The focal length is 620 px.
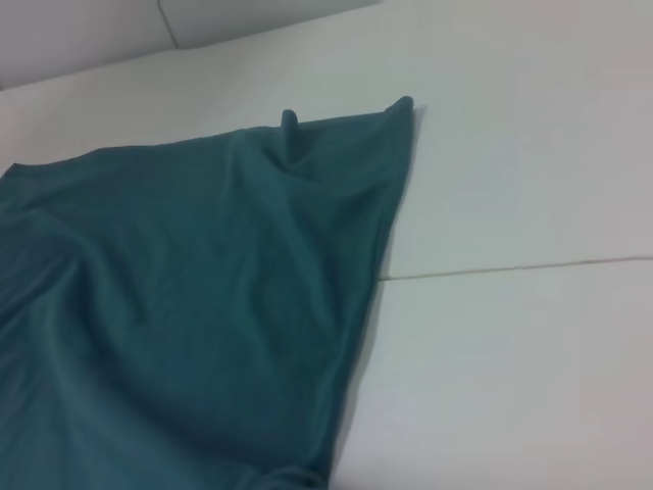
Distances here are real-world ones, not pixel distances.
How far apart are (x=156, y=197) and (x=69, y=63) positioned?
0.59 m

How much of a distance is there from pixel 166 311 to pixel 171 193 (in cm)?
17.9

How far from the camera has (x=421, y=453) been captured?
0.972ft

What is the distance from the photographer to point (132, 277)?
492mm

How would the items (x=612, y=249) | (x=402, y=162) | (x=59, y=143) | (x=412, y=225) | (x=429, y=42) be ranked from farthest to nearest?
(x=59, y=143) → (x=429, y=42) → (x=402, y=162) → (x=412, y=225) → (x=612, y=249)

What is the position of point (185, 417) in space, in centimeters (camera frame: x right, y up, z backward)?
(-8.4, -9.7, -35.5)

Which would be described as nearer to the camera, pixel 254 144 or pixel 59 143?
pixel 254 144

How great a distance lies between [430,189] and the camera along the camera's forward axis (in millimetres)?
466

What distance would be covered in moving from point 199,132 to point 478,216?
0.38m

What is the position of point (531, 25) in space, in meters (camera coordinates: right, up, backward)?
(0.208, 0.233, -0.653)

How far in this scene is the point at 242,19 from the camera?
928mm

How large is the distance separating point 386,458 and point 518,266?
5.71 inches

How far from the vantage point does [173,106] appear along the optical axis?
78.3cm

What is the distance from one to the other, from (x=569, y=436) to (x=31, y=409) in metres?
0.32

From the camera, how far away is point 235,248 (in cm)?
48.0

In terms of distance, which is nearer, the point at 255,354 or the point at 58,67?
the point at 255,354

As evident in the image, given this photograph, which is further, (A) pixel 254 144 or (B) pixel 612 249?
(A) pixel 254 144

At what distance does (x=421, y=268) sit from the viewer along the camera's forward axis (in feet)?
1.31

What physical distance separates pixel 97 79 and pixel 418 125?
642mm

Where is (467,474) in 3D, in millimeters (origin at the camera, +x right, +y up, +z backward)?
(61, -102, -282)

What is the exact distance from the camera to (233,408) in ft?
1.14

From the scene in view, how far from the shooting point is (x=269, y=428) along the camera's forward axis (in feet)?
1.08

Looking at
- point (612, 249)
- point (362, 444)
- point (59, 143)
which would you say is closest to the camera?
point (362, 444)
